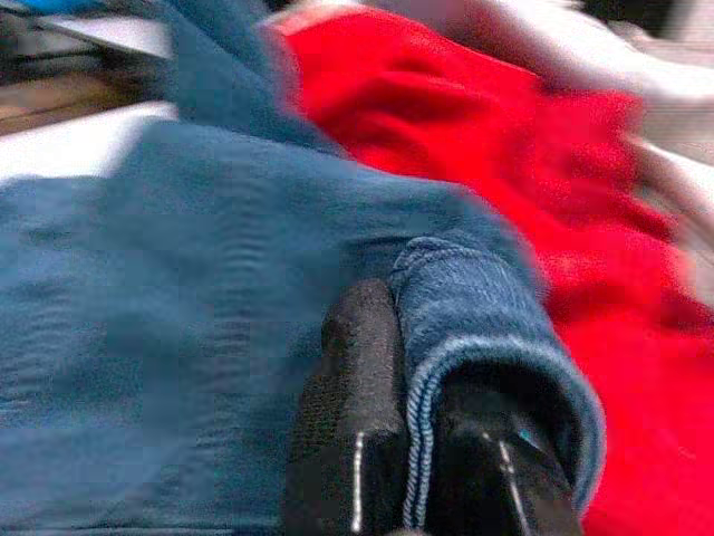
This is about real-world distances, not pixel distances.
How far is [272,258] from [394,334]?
55mm

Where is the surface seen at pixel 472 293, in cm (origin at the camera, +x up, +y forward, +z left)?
(-0.4, 7.2, -1.8)

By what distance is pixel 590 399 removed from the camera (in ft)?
0.204

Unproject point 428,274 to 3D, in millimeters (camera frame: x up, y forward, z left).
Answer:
(-1, 84, -13)

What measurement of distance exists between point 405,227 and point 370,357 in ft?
0.166

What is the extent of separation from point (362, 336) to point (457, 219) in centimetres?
4.9

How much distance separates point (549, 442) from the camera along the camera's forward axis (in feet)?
0.192

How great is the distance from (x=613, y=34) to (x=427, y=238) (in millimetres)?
200

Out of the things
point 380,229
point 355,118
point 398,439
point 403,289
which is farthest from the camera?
point 355,118

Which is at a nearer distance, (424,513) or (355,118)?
(424,513)

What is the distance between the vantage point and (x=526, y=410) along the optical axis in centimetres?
6.0

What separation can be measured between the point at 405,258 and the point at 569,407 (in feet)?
0.148

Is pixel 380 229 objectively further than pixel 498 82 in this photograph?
No

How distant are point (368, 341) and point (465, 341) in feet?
0.046

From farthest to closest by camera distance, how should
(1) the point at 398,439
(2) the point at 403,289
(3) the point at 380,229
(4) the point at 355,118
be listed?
(4) the point at 355,118 → (3) the point at 380,229 → (2) the point at 403,289 → (1) the point at 398,439

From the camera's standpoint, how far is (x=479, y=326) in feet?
0.211

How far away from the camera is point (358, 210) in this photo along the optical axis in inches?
4.38

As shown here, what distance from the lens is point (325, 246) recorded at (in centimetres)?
11.2

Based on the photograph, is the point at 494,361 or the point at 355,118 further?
the point at 355,118

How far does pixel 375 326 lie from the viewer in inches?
2.73

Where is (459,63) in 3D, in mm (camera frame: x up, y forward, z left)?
(86, 189, -42)

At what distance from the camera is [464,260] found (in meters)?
0.085

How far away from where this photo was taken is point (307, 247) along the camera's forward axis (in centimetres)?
11.3
